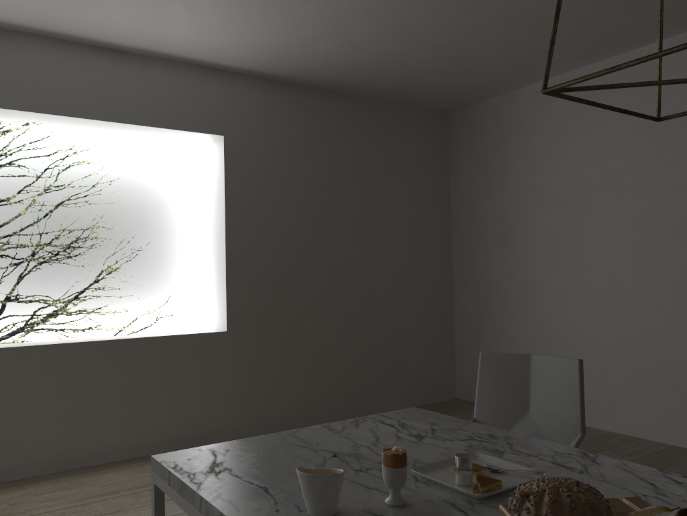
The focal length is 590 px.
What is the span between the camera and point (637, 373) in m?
3.64

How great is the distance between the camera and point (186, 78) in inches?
147

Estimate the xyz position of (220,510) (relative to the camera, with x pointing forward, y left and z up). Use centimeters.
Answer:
(113, 23, -48)

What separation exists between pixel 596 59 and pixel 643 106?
450mm

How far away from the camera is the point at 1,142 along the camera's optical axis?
3.50 meters

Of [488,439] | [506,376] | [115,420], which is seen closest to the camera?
[488,439]

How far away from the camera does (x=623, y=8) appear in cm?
308

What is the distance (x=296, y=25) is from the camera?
10.5 ft

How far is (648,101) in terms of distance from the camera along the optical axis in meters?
3.58

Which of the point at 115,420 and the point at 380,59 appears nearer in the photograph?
the point at 115,420

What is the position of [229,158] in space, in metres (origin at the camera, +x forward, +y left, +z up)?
(3.86, 0.74, 0.64)

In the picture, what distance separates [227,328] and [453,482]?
2749 millimetres

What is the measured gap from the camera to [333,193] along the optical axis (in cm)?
431

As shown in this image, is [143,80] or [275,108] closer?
[143,80]

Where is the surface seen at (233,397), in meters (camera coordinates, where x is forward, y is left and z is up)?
(3.81, 0.71, -0.89)

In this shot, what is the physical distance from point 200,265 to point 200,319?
378mm

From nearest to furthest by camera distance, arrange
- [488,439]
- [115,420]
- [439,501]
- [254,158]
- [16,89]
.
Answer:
1. [439,501]
2. [488,439]
3. [16,89]
4. [115,420]
5. [254,158]

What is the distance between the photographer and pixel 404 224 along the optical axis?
4679 mm

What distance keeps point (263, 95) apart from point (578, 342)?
2684 millimetres

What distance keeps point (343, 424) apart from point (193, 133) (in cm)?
255

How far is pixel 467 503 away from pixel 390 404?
346cm

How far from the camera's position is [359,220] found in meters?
4.43

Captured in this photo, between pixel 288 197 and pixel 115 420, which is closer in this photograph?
pixel 115 420
